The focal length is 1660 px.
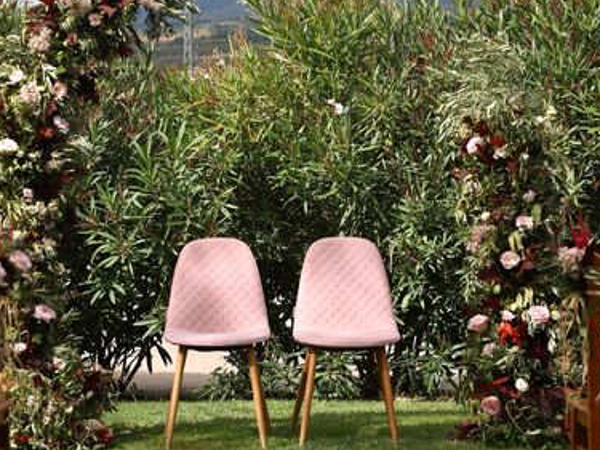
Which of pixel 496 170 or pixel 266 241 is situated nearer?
pixel 496 170

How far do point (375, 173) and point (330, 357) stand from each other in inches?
44.4

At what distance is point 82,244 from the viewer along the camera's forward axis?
9.20 metres

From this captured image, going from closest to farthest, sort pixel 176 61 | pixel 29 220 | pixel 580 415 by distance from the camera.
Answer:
pixel 580 415
pixel 29 220
pixel 176 61

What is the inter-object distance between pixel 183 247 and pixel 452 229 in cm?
147

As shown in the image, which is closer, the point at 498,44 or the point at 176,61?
the point at 498,44

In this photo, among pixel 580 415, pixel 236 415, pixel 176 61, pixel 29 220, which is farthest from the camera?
pixel 176 61

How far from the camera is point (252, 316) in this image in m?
7.90

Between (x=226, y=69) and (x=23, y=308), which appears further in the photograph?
(x=226, y=69)

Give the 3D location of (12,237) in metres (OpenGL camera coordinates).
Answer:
(-1.22, -0.05, -7.03)

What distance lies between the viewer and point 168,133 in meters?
9.19

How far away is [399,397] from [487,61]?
7.90 ft

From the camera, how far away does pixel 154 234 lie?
8.95 m

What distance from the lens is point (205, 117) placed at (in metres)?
9.39

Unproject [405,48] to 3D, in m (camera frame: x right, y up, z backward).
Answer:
(0.59, 0.99, -9.31)

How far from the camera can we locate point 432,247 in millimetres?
8906

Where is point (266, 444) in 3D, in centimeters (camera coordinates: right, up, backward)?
(-15, -100, -757)

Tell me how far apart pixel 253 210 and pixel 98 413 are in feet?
6.59

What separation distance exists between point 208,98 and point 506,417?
2.85 metres

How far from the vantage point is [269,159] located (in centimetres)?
928

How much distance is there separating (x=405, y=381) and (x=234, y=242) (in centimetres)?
196

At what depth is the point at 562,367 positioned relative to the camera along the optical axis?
7.19m

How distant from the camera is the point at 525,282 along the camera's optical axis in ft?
24.6
